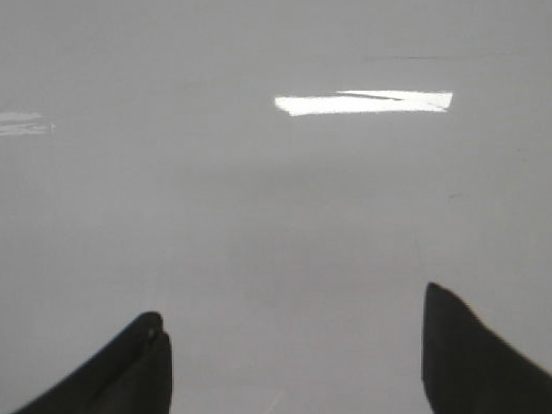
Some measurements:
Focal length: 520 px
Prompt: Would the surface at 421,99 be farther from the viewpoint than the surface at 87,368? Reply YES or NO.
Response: YES

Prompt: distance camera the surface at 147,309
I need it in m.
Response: 0.407

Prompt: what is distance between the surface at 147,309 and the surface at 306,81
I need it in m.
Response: 0.211

